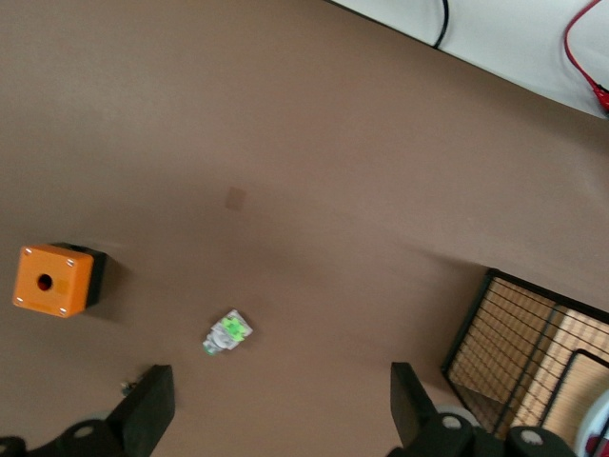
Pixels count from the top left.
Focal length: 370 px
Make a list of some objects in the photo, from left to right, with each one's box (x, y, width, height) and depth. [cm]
orange box: [13, 244, 93, 73], 45.7 cm
small white green bottle: [203, 309, 50, 46], 48.6 cm
black wire basket: [442, 269, 167, 177], 33.9 cm

